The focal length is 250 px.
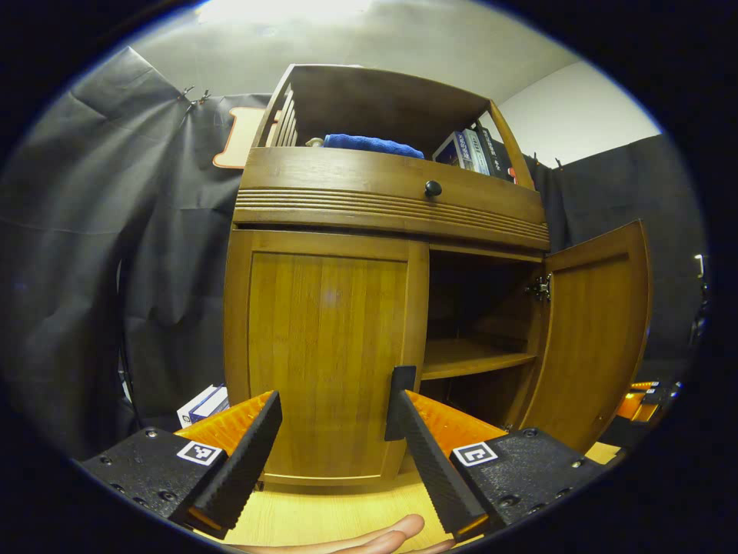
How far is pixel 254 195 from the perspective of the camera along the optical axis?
0.938 feet

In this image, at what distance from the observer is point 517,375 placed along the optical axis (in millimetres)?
411

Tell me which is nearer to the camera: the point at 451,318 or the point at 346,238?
the point at 346,238

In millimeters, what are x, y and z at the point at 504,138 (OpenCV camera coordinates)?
(354, -391, 457)

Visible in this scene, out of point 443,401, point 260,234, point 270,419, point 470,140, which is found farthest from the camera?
point 443,401

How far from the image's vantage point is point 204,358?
0.572 m

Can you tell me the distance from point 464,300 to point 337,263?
20.01 inches

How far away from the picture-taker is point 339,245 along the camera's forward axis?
30.5 cm

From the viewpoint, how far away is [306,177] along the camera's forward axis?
1.005ft

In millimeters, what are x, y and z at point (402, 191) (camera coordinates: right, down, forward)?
(50, -137, 331)

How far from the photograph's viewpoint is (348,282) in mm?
306

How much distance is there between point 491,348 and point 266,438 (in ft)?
1.684

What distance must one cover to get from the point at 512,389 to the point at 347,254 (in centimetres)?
47.2

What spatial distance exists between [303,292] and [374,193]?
180 mm

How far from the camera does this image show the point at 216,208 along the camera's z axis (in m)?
0.600

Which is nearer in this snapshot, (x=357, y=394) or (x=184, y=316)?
(x=357, y=394)

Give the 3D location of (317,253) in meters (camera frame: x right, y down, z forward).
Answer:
(-0.064, -0.033, 0.298)

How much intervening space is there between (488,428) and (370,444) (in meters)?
0.293

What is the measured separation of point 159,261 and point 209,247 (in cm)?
16.2

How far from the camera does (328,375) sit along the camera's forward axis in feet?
0.953

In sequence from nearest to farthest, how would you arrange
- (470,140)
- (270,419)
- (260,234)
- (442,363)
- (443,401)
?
(270,419), (260,234), (442,363), (470,140), (443,401)

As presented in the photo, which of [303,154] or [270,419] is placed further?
[303,154]

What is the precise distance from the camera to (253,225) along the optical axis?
0.946 ft
